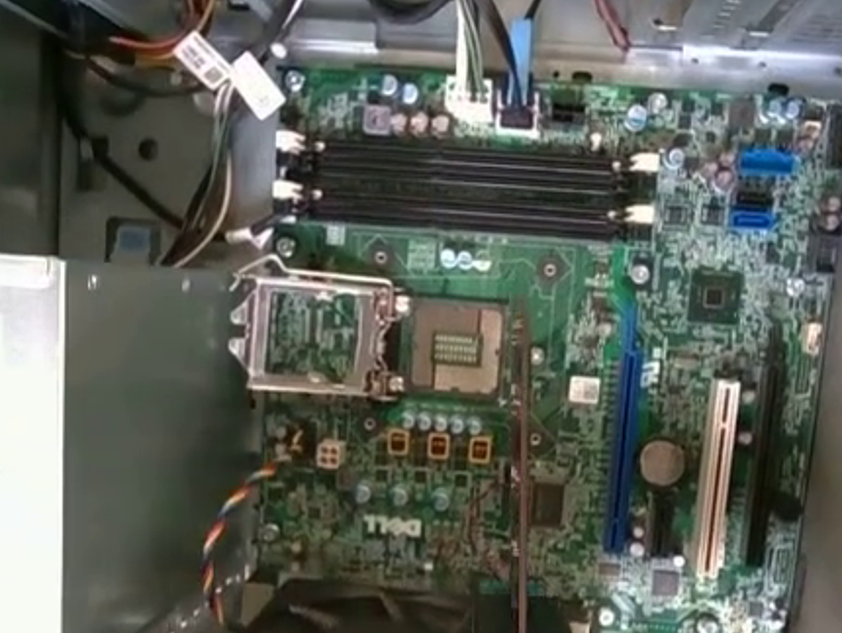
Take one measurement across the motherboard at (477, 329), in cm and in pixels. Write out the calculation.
Actual size ≈ 24.8 cm
Opposite edges: (251, 294), (818, 382)
Apparent size = √((818 − 251)² + (382 − 294)²) = 574 px
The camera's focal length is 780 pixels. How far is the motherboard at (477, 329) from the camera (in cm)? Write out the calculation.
Depth = focal length × actual size ÷ apparent size = 780 × 24.8 ÷ 574 = 33.7 cm
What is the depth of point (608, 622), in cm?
35.7
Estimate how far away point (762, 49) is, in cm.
32.7
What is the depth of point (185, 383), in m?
0.29
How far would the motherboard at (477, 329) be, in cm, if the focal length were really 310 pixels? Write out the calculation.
Depth = focal length × actual size ÷ apparent size = 310 × 24.8 ÷ 574 = 13.4 cm
